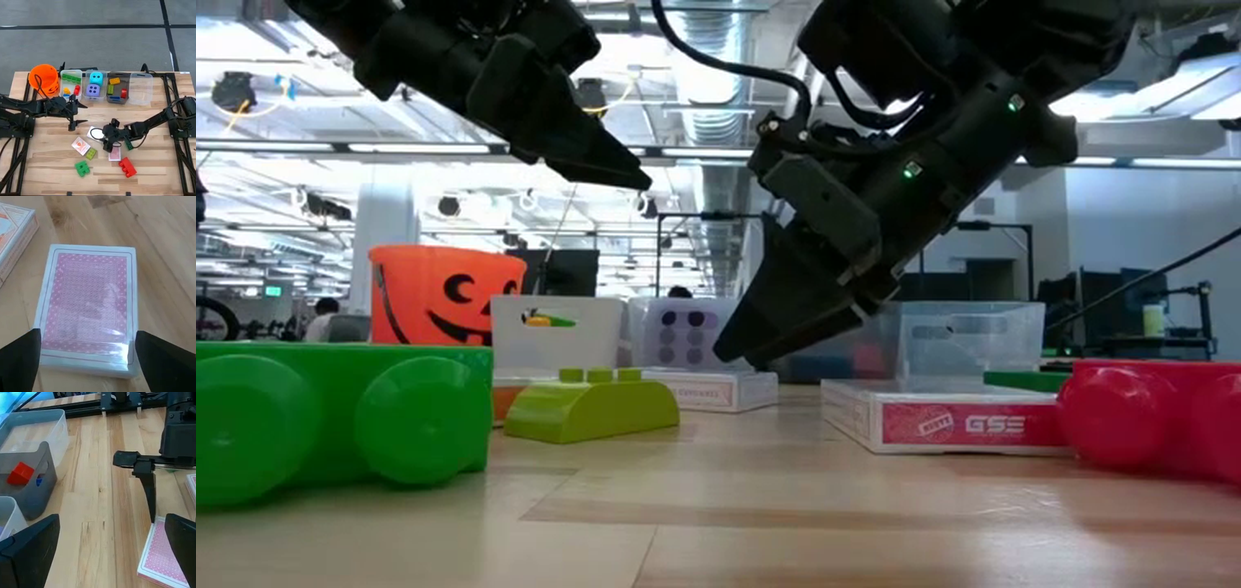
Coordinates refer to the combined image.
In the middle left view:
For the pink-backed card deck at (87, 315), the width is six centimetres.
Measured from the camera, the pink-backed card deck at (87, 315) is twelve centimetres away.
